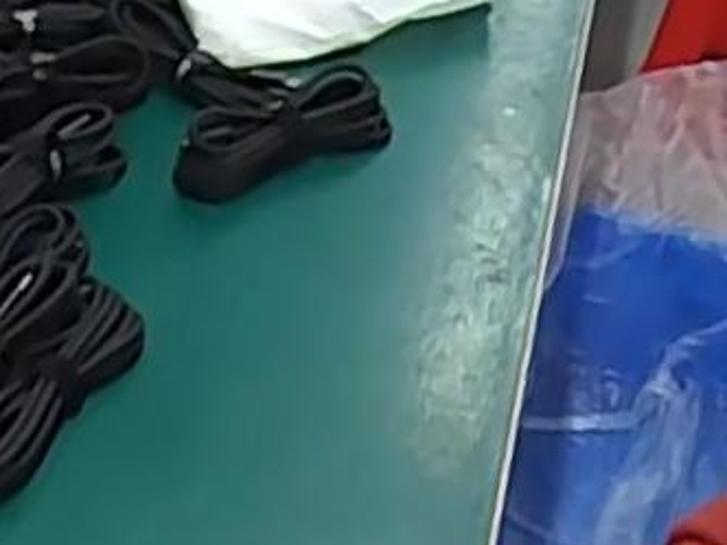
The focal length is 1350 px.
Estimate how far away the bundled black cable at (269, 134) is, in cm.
63.6
